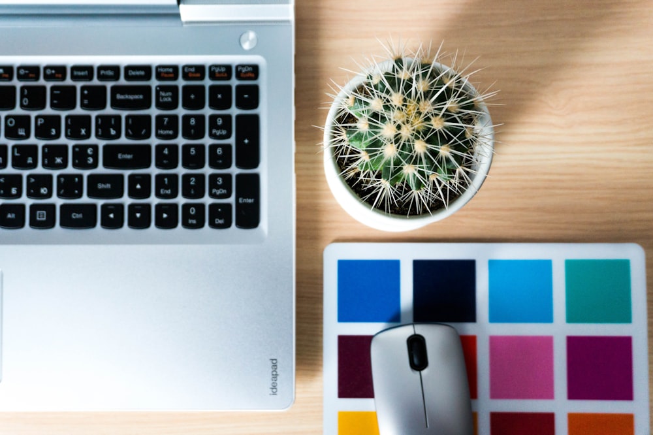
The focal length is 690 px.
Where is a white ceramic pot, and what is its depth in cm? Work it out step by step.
Position in the image: (380, 215)
Endpoints: (325, 174), (484, 179)
Apparent span = sqrt((484 - 325)^2 + (179 - 174)^2) = 159 px
True span: about 9.6 cm
Depth = focal length * true span / apparent span = 690 * 9.6 / 159 = 41.7 cm
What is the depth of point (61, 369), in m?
0.443
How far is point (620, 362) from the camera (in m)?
0.473
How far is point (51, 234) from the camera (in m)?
0.438
